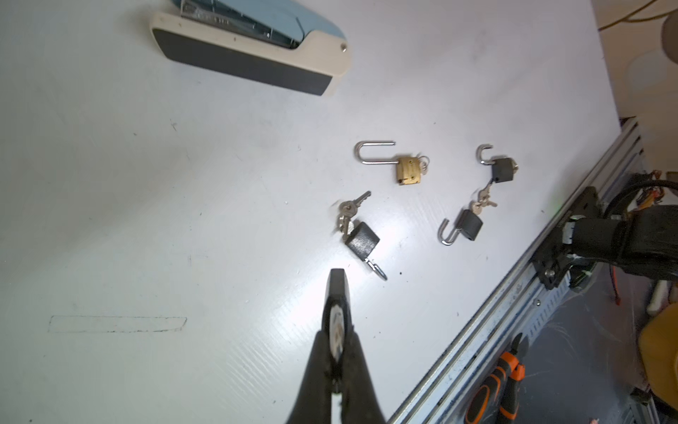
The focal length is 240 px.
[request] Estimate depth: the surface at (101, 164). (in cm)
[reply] 18.5 cm.
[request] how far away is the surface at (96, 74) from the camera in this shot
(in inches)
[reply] The depth is 7.1 in.
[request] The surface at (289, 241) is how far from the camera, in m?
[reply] Roughly 0.242 m.
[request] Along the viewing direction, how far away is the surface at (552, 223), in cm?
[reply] I'd estimate 40.6 cm.
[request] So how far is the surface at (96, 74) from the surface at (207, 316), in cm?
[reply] Roughly 20.4 cm.
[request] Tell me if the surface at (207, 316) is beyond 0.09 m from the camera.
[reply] Yes
